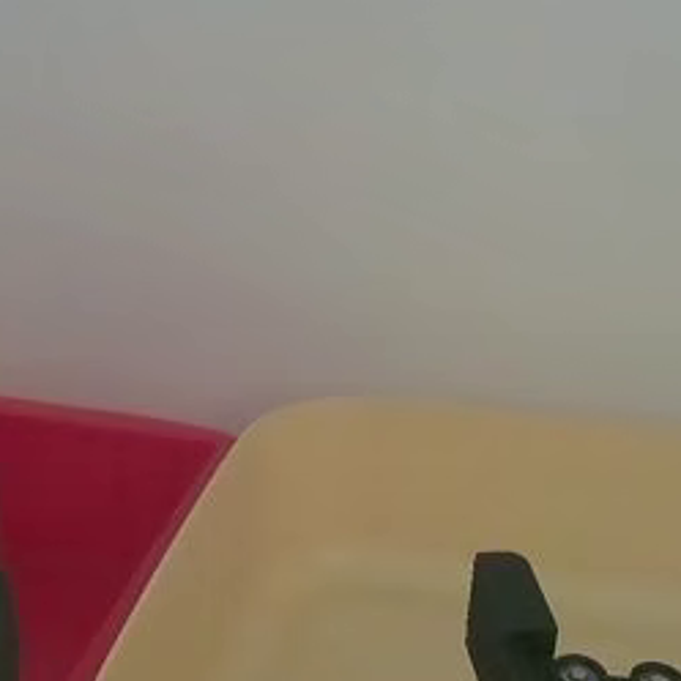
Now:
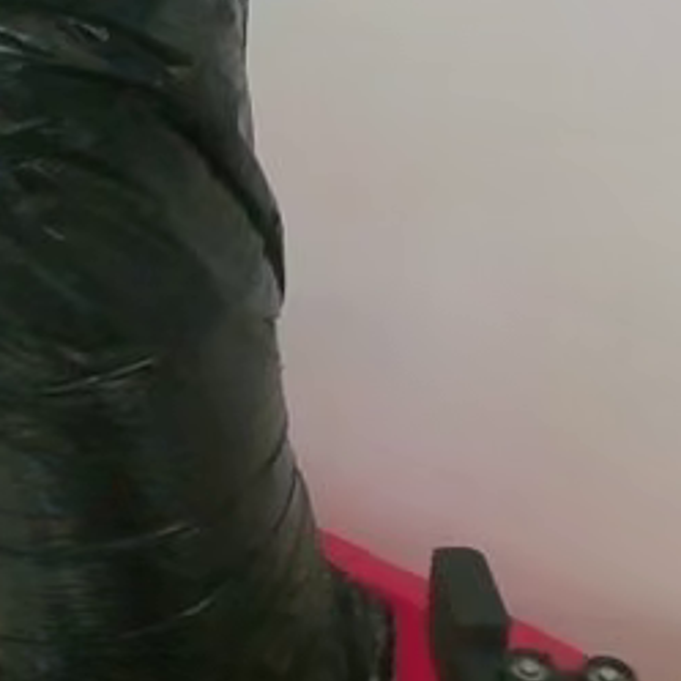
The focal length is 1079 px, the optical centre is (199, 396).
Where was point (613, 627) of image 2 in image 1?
[224, 423]
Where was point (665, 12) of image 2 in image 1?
out of view
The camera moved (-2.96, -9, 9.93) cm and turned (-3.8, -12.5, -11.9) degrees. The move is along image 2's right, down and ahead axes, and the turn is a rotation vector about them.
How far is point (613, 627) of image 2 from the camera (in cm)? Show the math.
Match in image 1: (224, 423)
Lens distortion: small
Without the rotation = (224, 423) rotated by (3.8, 12.5, 11.9) degrees = (464, 381)
Parallax in y = 381 − 627 = -246 px
Pixels from centre = 381 − 396 = -15 px
Depth = (focal length × move down − pixels from centre × move ahead) ÷ parallax = (1079 × (-9) − (-15) × 9.93) ÷ (-246) = (-9711 − (-148.95)) ÷ (-246) = -9562.05 ÷ (-246) = 38.9 cm
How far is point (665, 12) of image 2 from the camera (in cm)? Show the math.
Match in image 1: out of view, so can't triangulate
Estimated depth ≈ 29.2 cm
